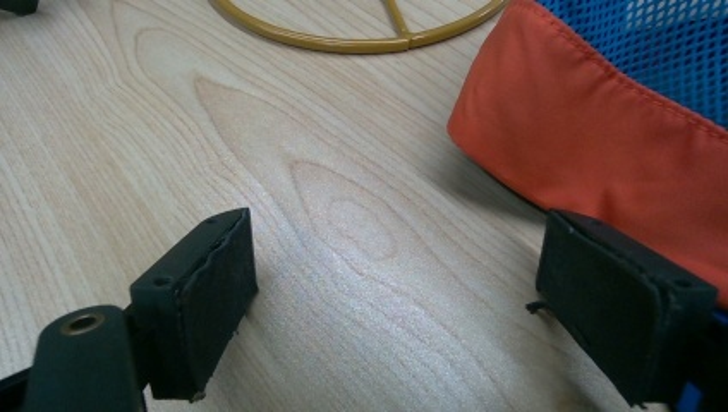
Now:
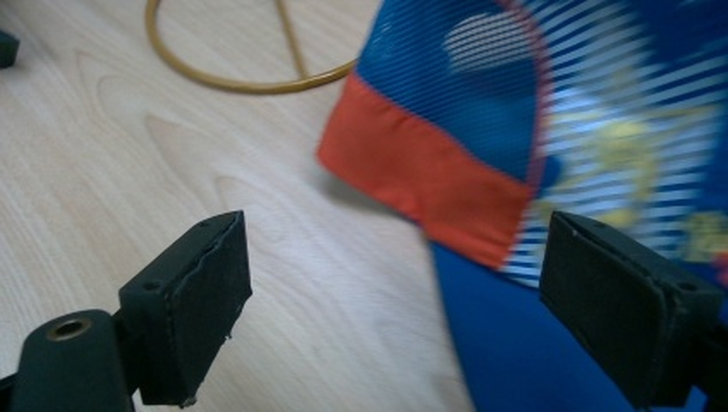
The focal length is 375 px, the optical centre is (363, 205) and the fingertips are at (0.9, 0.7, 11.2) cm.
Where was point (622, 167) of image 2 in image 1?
out of view
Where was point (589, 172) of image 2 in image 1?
out of view
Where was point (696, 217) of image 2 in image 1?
out of view
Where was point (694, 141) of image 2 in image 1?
out of view
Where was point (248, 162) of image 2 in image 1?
[333, 143]
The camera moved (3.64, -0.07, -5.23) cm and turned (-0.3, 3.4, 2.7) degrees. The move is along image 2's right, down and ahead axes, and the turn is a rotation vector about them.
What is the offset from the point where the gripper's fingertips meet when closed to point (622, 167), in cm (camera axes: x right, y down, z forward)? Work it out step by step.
In image 1: out of view, so can't triangulate
Depth by eye ≈ 10.7 cm
Right of the camera = (x − centre x) × depth ÷ focal length = (622 − 363) × 10.7 ÷ 375 = 7.4 cm
Down from the camera = (y − centre y) × depth ÷ focal length = (167 − 205) × 10.7 ÷ 375 = -1.1 cm
Offset = (right, down, depth) − fingertips = (7.4, -1.1, 10.7) − (0.9, 0.7, 11.2) = (6.5, -1.8, -0.5) cm
Would closing now pinch that exact spot? no
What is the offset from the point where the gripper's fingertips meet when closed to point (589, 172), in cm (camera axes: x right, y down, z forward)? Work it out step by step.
In image 1: out of view, so can't triangulate
Depth by eye ≈ 11.2 cm
Right of the camera = (x − centre x) × depth ÷ focal length = (589 − 363) × 11.2 ÷ 375 = 6.7 cm
Down from the camera = (y − centre y) × depth ÷ focal length = (172 − 205) × 11.2 ÷ 375 = -1.0 cm
Offset = (right, down, depth) − fingertips = (6.7, -1.0, 11.2) − (0.9, 0.7, 11.2) = (5.8, -1.7, 0.0) cm
Would closing now pinch that exact spot? no
